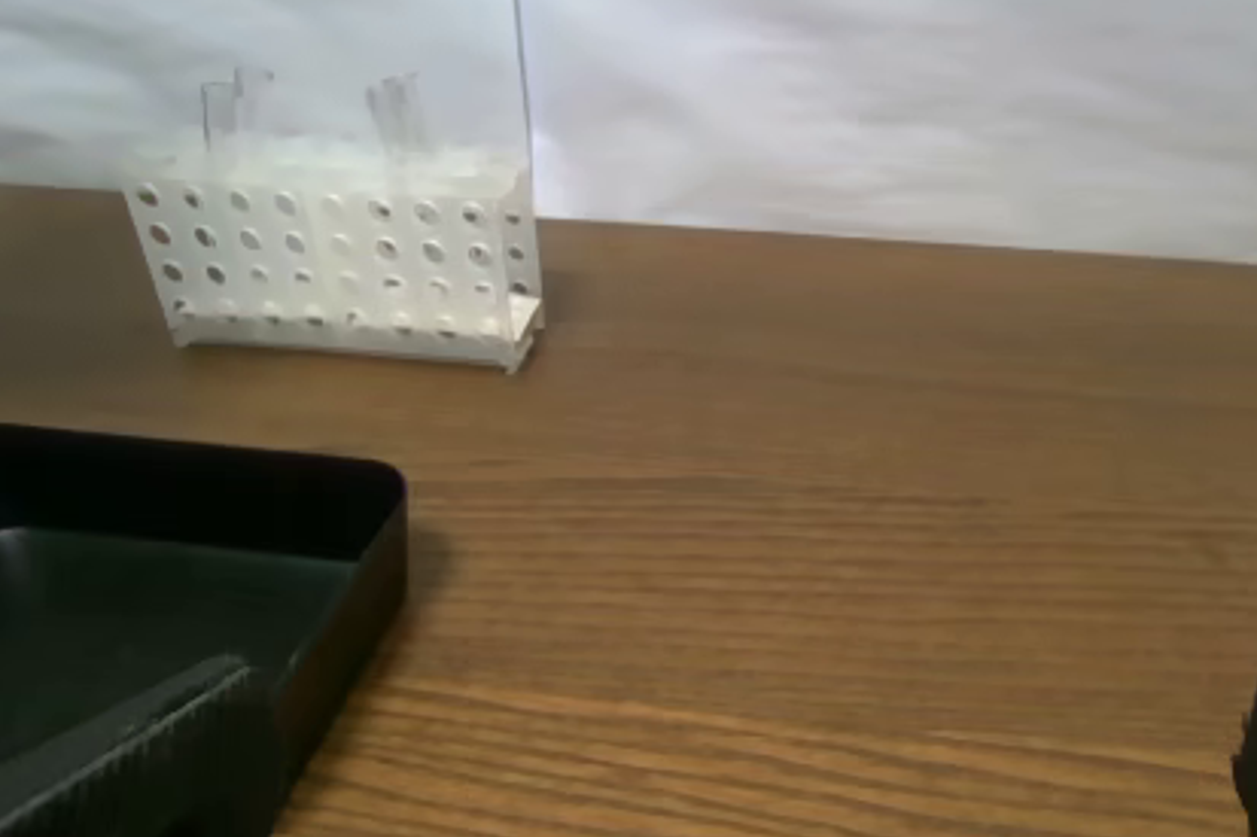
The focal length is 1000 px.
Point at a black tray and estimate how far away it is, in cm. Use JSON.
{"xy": [35, 564], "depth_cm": 35.7}
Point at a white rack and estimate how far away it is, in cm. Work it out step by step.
Position in the image: (330, 245)
Endpoints: (128, 198), (534, 229)
Size in pixels = √((534 − 128)² + (229 − 198)²) = 407 px
True size ≈ 18.2 cm
Depth = focal length × true size ÷ size in pixels = 1000 × 18.2 ÷ 407 = 44.7 cm
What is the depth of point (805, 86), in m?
0.58
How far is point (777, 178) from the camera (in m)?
0.61
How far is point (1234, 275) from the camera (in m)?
0.60
